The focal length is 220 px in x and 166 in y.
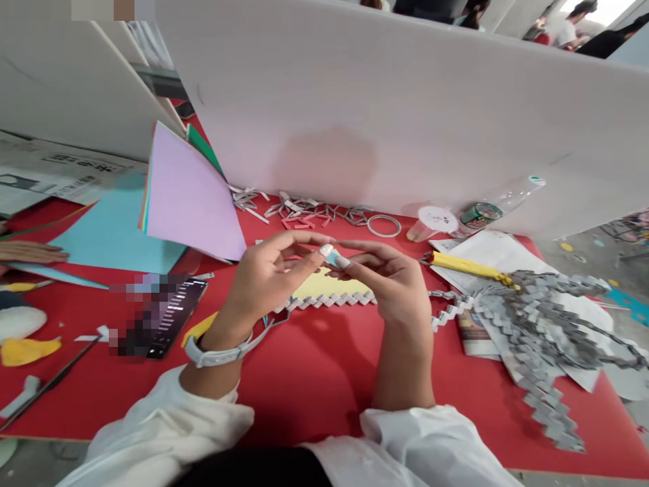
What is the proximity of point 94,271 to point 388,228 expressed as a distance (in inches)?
23.38

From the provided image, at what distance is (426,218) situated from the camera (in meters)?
0.458

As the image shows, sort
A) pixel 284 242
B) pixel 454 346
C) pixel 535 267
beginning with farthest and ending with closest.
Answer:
pixel 535 267 → pixel 454 346 → pixel 284 242

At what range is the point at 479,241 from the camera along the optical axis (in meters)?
0.546

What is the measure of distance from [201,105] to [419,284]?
482 mm

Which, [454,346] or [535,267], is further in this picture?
[535,267]

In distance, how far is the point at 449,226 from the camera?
1.496 feet

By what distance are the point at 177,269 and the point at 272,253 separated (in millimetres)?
331

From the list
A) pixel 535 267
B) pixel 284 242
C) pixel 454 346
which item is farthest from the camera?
pixel 535 267

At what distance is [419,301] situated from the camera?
0.201 m

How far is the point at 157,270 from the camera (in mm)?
413

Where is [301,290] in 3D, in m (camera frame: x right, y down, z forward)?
(-0.047, 0.126, 0.443)

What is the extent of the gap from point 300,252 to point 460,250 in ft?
1.503

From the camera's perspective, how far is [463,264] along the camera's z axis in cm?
47.5

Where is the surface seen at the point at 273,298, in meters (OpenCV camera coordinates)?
(-0.044, 0.063, 0.189)

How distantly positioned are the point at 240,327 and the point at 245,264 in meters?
0.072

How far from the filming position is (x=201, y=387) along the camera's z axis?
0.733 ft

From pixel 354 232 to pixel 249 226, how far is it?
0.249 m

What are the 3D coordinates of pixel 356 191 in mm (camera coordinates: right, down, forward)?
(76, -163, 515)

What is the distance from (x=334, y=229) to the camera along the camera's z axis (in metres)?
0.526

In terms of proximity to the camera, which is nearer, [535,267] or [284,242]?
[284,242]

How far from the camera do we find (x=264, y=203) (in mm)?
547
